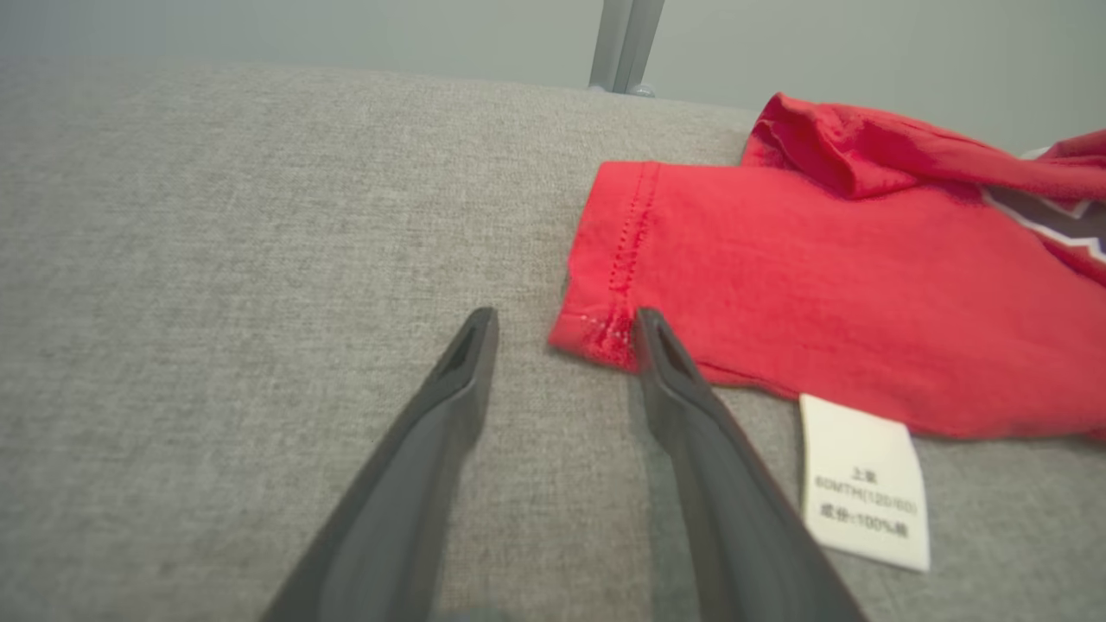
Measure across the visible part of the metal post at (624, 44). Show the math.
Real span ≈ 6.9 cm
Edge pixels: (597, 40), (651, 48)
Span in the image = √((651 − 597)² + (48 − 40)²) = 55 px
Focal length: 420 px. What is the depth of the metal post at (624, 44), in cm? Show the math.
Distance from the camera = focal length × real span / span in the image = 420 × 6.9 / 55 = 52.7 cm
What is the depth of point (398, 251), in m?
0.119
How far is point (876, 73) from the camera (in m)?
0.557
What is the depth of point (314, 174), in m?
0.139
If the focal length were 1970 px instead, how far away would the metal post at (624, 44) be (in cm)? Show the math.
Distance from the camera = focal length × real span / span in the image = 1970 × 6.9 / 55 = 247.1 cm
